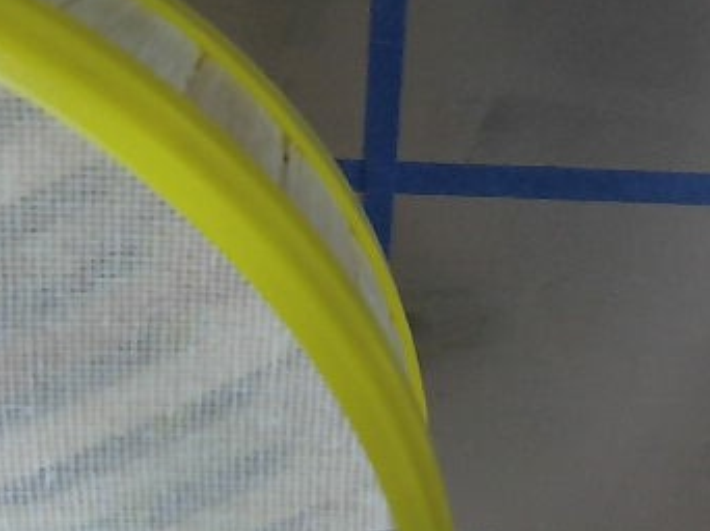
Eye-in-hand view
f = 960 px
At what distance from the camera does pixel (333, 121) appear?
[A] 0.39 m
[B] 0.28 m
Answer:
[B] 0.28 m
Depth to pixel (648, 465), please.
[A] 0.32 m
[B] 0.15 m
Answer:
[A] 0.32 m
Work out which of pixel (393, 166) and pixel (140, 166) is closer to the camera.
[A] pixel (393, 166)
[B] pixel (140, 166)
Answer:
[B] pixel (140, 166)
